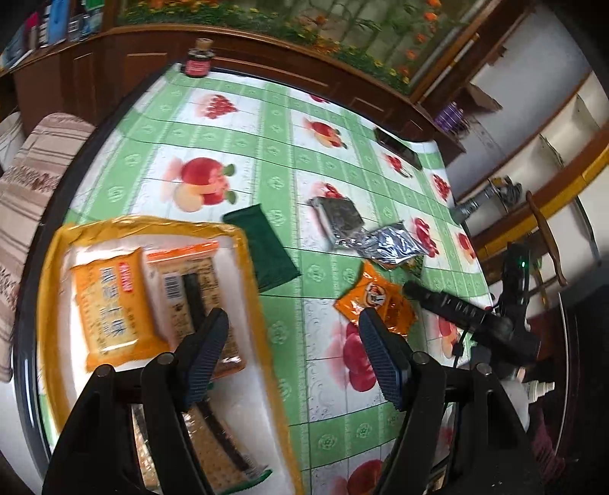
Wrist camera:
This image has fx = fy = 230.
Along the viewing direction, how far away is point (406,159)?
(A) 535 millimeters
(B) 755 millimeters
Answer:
(A)
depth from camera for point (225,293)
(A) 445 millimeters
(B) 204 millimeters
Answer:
(B)
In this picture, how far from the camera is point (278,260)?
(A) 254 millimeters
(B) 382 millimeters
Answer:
(A)
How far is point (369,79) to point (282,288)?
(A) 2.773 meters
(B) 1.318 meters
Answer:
(B)
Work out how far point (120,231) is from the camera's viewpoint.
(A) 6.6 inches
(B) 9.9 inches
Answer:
(A)
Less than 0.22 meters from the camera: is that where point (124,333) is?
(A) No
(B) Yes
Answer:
(B)
